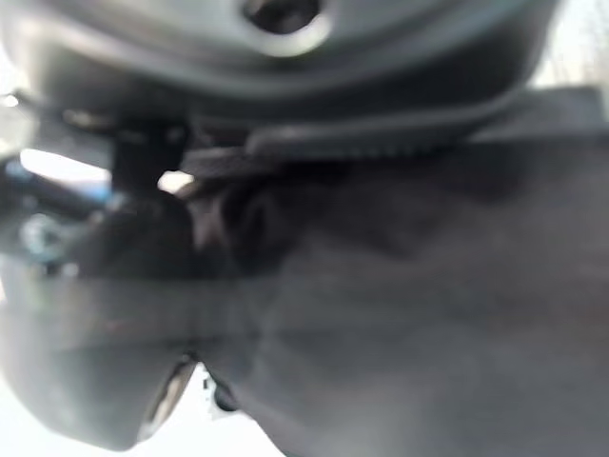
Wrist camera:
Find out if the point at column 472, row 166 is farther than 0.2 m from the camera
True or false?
false
